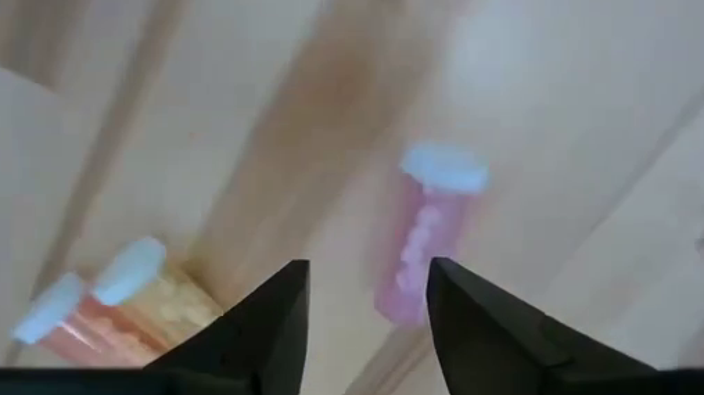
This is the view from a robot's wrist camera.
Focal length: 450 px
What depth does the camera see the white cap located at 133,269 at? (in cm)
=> 15.8 cm
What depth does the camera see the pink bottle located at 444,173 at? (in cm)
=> 16.2 cm
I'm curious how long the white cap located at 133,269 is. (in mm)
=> 29 mm
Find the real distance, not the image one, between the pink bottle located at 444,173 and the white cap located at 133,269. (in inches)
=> 4.6 in
